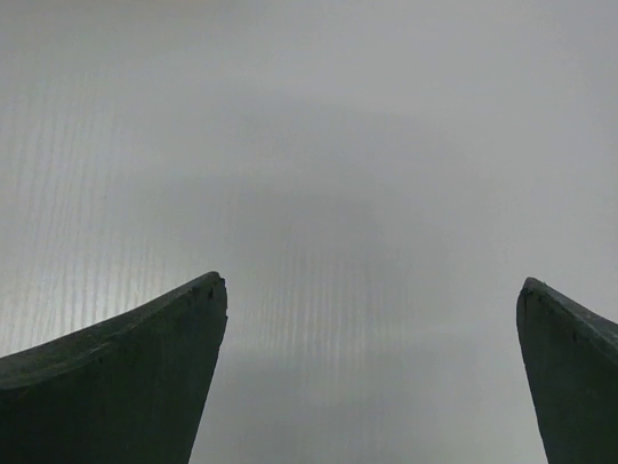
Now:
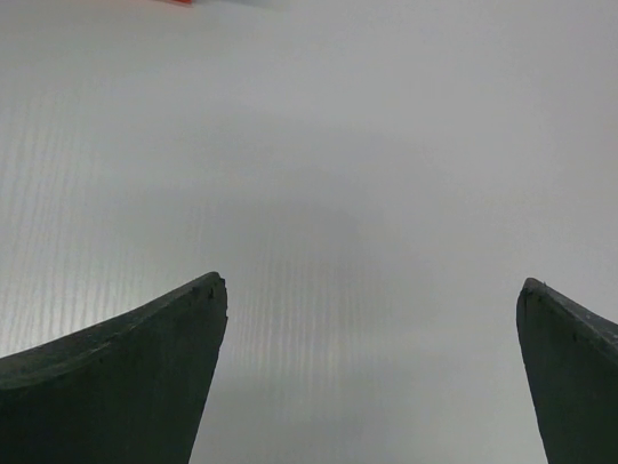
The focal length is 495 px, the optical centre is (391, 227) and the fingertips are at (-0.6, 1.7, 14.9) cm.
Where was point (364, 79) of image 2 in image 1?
[389, 60]
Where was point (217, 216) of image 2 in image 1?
[239, 206]
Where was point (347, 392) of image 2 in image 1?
[371, 384]
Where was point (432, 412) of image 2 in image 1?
[456, 405]
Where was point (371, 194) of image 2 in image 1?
[395, 182]
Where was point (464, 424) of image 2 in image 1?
[489, 419]
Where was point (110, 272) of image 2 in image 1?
[131, 267]
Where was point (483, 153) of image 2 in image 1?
[512, 140]
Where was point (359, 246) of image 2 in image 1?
[382, 235]
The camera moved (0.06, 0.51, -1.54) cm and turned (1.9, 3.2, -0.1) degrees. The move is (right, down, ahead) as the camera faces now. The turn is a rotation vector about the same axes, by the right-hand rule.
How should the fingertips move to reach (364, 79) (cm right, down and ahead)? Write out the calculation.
In image 1: (389, 60)
Lens distortion: small
With the camera's turn undone = (389, 60) rotated by (-1.9, -3.2, 0.1) degrees = (362, 78)
Shift in x = 362 − 364 = -2 px, too small to triangulate
Estimated depth ≈ 36.7 cm
Right of the camera = (x − centre x) × depth / focal length = (364 − 391) × 36.7 / 495 = -2.0 cm
Down from the camera = (y − centre y) × depth / focal length = (79 − 227) × 36.7 / 495 = -11.0 cm
From the fingertips = (right, down, depth) − fingertips = (-2.0, -11.0, 36.7) − (-0.6, 1.7, 14.9) = (-1.4, -12.7, 21.8) cm
Would closing now pinch that exact spot? no
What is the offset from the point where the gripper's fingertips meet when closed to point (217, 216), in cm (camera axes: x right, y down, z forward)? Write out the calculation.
In image 1: (239, 206)
Lens distortion: small
With the camera's turn undone = (239, 206) rotated by (-1.9, -3.2, 0.1) degrees = (208, 222)
Shift in x = 208 − 217 = -9 px, too small to triangulate
Estimated depth ≈ 29.5 cm
Right of the camera = (x − centre x) × depth / focal length = (217 − 391) × 29.5 / 495 = -10.4 cm
Down from the camera = (y − centre y) × depth / focal length = (216 − 227) × 29.5 / 495 = -0.7 cm
From the fingertips = (right, down, depth) − fingertips = (-10.4, -0.7, 29.5) − (-0.6, 1.7, 14.9) = (-9.8, -2.4, 14.6) cm
Would closing now pinch that exact spot? no
